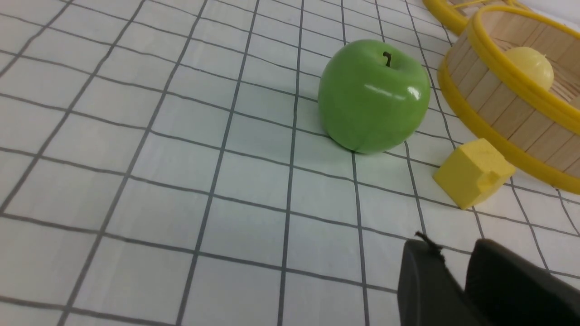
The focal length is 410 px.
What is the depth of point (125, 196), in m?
0.224
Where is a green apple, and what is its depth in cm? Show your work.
Location: (373, 88)
Opposite edges: (345, 146), (397, 49)
Span in pixels = sqrt((397 - 345)^2 + (146 - 49)^2) = 110 px
Real span: about 7.7 cm
Distance = focal length * real span / span in pixels = 410 * 7.7 / 110 = 28.7 cm
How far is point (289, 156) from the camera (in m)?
0.284
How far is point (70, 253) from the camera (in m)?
0.195
